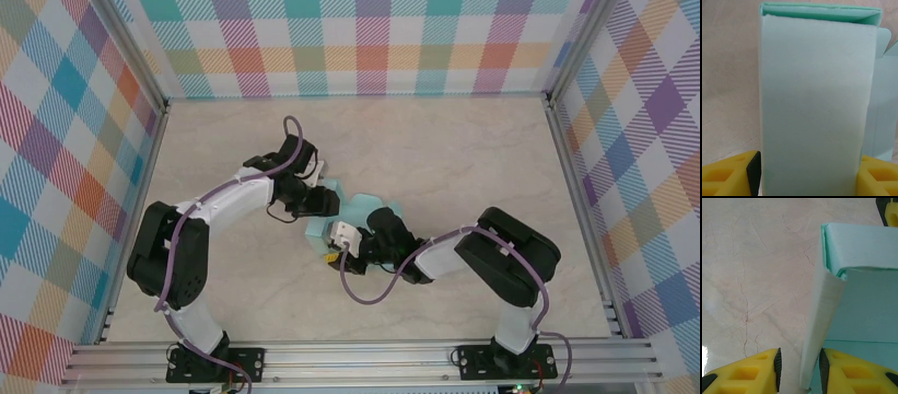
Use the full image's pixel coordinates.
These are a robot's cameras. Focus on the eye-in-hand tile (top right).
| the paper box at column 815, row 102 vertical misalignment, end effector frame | Up: 4.5 cm. |
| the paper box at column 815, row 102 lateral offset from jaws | Right: 0.5 cm. |
